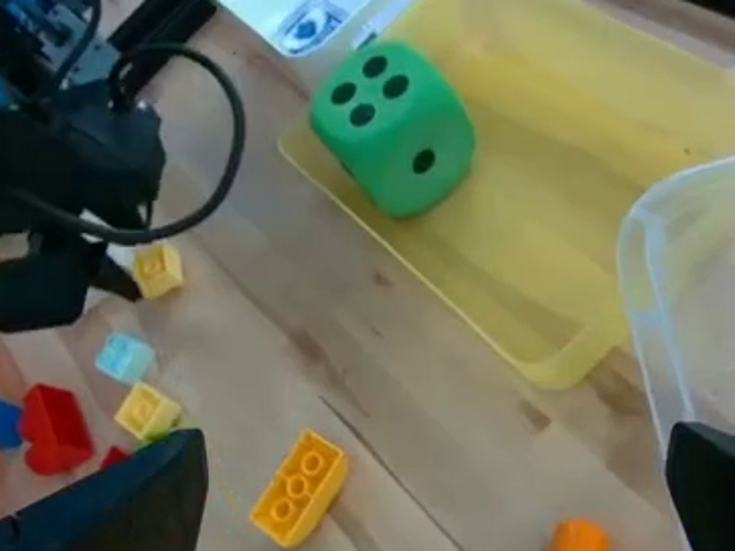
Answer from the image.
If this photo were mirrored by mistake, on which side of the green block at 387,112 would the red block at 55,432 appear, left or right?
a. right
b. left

a

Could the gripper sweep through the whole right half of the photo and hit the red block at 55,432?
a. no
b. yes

a

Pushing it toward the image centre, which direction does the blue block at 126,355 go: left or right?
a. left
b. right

b

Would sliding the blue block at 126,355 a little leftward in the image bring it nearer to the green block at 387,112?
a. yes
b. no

b

